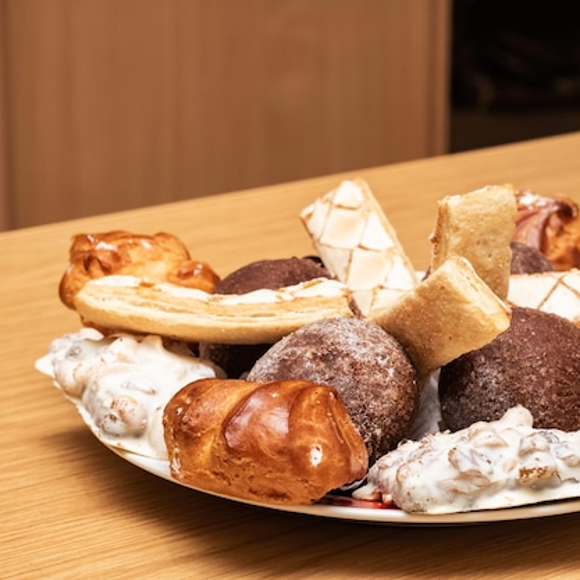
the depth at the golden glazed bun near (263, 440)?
Roughly 872 millimeters.

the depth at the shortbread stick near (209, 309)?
Roughly 969 millimeters.

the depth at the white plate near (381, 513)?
Roughly 876 millimeters.

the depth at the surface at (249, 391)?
Roughly 891 millimeters.

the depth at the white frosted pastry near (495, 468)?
Roughly 878 millimeters.

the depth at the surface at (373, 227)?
Roughly 1066 millimeters.

